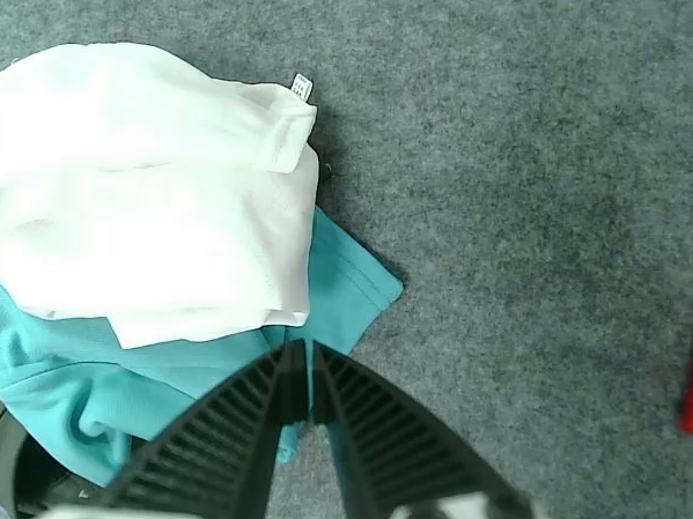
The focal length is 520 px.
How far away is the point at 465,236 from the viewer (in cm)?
26.6

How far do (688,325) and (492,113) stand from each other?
0.144 meters

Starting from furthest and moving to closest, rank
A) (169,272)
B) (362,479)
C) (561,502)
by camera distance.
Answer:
(561,502) → (169,272) → (362,479)

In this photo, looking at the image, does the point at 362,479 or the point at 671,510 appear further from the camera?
the point at 671,510

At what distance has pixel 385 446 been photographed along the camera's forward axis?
0.092 meters

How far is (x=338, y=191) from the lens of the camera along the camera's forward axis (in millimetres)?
265

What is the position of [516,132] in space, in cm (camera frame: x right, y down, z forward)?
(8.3, -6.2, 26.3)

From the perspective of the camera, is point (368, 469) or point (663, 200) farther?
point (663, 200)

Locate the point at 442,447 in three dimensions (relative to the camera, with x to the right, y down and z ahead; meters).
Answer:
(0.016, 0.032, 0.092)

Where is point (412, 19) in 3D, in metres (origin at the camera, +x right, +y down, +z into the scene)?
(0.032, -0.118, 0.262)

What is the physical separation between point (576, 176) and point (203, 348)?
0.195 metres

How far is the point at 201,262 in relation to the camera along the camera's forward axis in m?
0.198

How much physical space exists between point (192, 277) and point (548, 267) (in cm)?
17.3

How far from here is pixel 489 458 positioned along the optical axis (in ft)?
0.896

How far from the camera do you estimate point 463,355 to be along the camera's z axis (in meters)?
0.270

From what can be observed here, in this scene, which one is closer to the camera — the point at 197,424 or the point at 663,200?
the point at 197,424

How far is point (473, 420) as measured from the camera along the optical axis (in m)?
0.272

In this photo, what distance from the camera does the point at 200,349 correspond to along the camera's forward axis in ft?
0.738

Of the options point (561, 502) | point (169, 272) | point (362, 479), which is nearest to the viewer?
point (362, 479)

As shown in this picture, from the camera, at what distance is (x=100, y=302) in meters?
0.202

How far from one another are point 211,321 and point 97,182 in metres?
0.070

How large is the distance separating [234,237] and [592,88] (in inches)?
7.40

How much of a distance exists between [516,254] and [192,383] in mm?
167
